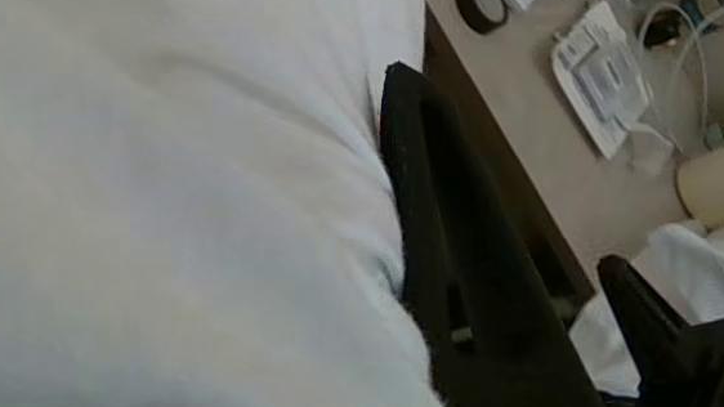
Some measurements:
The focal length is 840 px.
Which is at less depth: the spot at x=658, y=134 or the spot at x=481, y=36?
spot at x=481, y=36
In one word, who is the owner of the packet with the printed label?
Unknown
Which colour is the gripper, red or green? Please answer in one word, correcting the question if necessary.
Black
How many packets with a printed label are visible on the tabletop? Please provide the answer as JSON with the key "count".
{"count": 1}
